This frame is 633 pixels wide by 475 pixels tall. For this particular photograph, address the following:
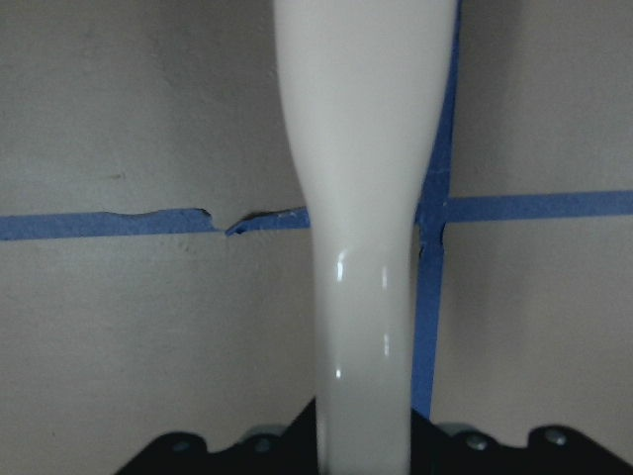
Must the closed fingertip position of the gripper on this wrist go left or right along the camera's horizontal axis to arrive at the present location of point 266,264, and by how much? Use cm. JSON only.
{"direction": "left", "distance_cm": 3.3}

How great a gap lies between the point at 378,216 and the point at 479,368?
121mm

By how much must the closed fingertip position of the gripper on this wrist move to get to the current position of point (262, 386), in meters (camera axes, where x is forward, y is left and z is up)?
(0.048, 0.038, -0.009)

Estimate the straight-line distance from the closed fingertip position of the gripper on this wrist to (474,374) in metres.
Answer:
0.073

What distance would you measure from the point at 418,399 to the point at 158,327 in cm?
12.1

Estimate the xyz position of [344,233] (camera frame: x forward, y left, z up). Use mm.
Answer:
(117, -6, 0)

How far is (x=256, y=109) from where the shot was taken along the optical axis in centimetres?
15.5

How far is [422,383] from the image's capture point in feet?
0.677

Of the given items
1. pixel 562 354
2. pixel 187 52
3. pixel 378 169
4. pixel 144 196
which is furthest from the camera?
pixel 562 354

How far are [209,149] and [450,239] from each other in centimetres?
9.6

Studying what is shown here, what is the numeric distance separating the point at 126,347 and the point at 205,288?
4.8cm

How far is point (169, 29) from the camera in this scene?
0.144 metres

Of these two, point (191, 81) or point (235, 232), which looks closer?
point (191, 81)

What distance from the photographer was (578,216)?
0.172 m

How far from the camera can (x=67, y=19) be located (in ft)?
0.468

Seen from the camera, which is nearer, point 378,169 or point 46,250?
point 378,169

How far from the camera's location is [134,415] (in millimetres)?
214

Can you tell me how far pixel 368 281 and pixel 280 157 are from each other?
65mm

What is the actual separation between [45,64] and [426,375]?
0.189 meters

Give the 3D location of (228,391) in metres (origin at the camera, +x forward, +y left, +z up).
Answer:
(0.208, 0.043, -0.072)

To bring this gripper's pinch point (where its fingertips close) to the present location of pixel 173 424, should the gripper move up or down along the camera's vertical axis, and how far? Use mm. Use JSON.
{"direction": "down", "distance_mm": 30}

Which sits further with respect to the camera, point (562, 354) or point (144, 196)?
point (562, 354)

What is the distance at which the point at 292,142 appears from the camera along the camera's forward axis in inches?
4.75

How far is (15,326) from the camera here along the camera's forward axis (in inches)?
7.58

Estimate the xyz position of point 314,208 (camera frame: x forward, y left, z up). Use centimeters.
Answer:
(12.0, 0.2, 0.7)

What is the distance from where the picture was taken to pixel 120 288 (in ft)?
0.606

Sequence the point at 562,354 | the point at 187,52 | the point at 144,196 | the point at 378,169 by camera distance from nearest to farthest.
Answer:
the point at 378,169 → the point at 187,52 → the point at 144,196 → the point at 562,354
